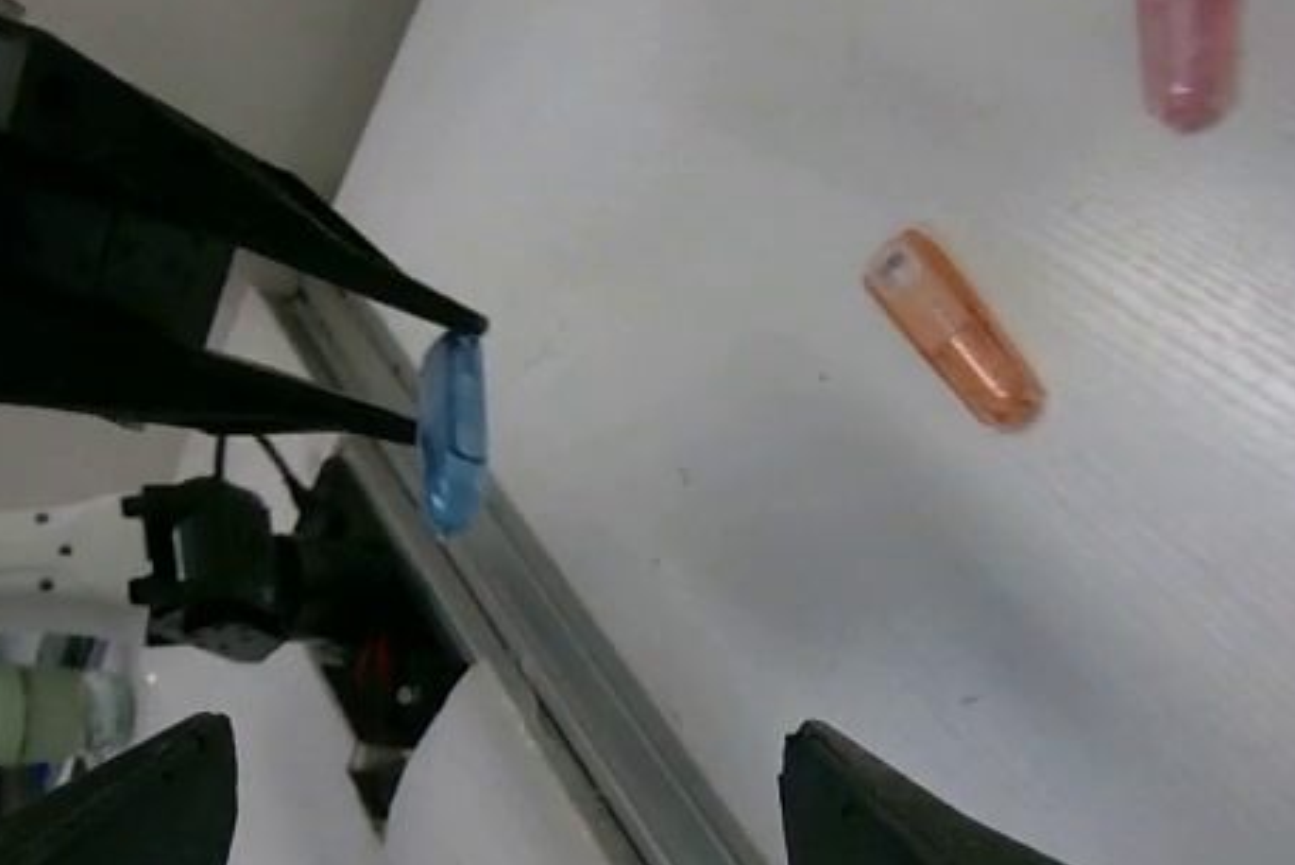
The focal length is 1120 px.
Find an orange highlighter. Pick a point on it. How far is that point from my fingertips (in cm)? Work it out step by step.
Where the fingertips would meet: pixel (504, 739), depth ≈ 14.9 cm
Orange highlighter: pixel (916, 285), depth ≈ 39.5 cm
Forward = object depth − fingertip depth = 39.5 − 14.9 = 24.6 cm
Right of the fingertips ≈ 13.7 cm
Down from the fingertips ≈ -13.0 cm
Straight-line distance = √(forward² + right² + down²) = √(24.6² + 13.7² + (-13.0)²) = 31.0 cm
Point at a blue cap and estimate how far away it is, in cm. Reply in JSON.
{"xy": [451, 404], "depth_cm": 24.9}
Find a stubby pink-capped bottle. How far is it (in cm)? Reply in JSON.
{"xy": [1183, 29], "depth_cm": 33.4}
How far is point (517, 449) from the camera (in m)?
0.584
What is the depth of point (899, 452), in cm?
40.9
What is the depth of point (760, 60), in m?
0.473
